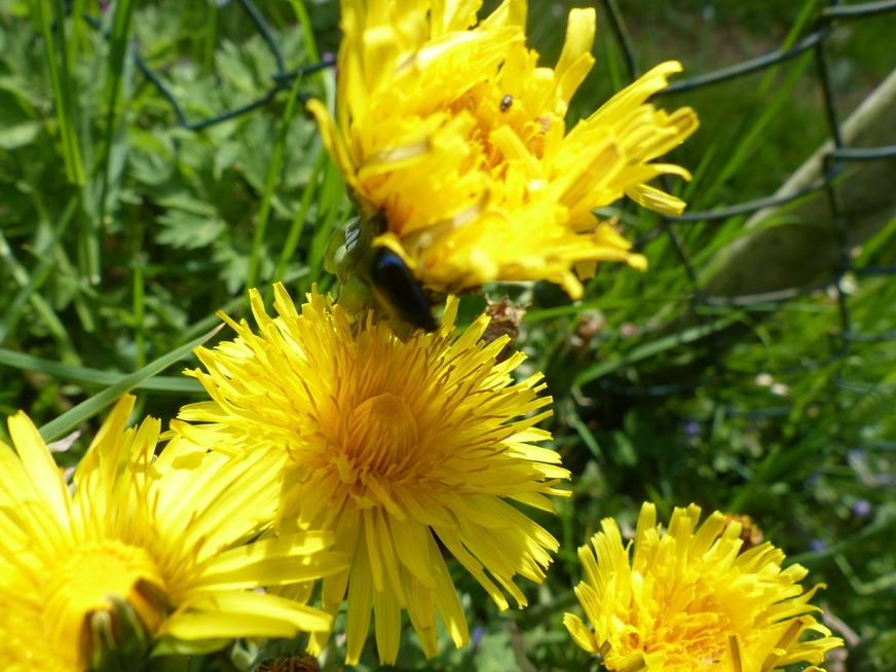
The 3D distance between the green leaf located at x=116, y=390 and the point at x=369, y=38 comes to 4.7 cm.
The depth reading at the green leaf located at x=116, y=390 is 9.2 cm.
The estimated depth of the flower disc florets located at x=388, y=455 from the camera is 9.3 cm.
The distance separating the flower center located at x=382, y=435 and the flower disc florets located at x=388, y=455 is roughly 0.3 cm.
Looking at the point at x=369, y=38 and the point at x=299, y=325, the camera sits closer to the point at x=369, y=38.
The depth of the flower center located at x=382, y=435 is 9.2 cm.
